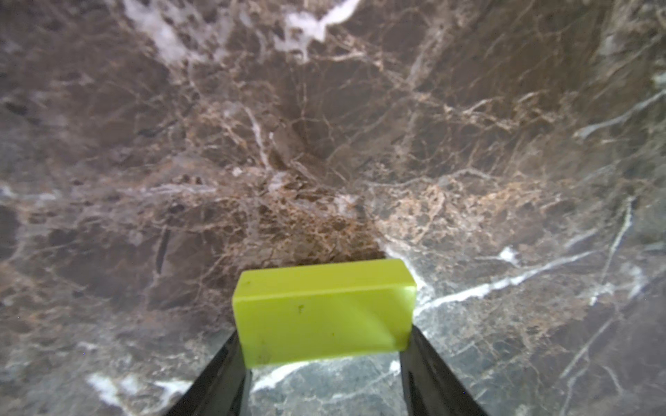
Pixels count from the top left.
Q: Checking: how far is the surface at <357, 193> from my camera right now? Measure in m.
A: around 0.088 m
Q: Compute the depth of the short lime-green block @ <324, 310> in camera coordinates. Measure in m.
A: around 0.079 m
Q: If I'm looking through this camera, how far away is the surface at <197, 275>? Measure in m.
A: around 0.088 m
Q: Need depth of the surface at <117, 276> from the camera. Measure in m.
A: around 0.083 m
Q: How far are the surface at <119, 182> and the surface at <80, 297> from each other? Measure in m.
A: around 0.044 m
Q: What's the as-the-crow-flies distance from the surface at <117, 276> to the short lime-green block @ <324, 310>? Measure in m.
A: around 0.075 m
